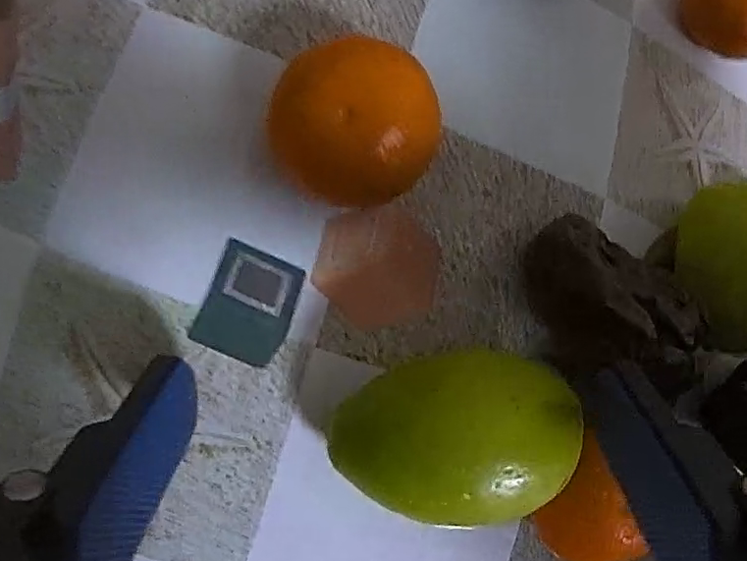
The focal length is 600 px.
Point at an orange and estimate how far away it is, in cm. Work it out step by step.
Position in the image: (355, 107)
Edges: (277, 82), (431, 158)
Apparent size = sqrt((431 - 277)^2 + (158 - 82)^2) = 172 px
Actual size ≈ 3.5 cm
Depth = focal length * actual size / apparent size = 600 * 3.5 / 172 = 12.2 cm
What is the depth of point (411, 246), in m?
0.145
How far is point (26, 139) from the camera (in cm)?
12.0
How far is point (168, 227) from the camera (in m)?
0.127
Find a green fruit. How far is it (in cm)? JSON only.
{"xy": [469, 435], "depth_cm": 10.8}
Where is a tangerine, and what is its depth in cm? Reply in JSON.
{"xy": [731, 14], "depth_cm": 16.7}
